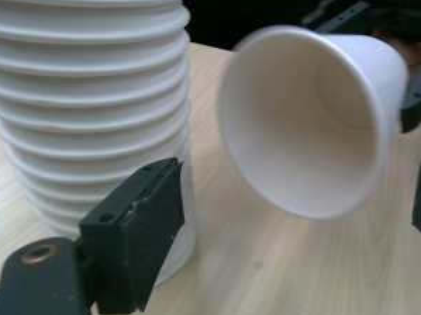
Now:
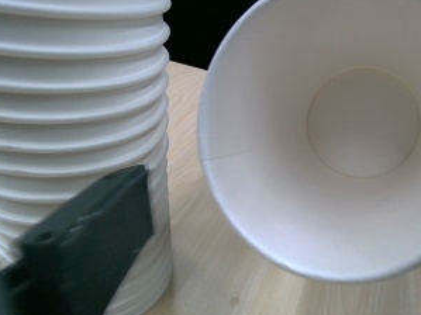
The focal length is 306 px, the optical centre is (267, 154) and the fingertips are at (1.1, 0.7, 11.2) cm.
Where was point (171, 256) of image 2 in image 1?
[195, 224]
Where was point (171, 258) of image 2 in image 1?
[196, 225]
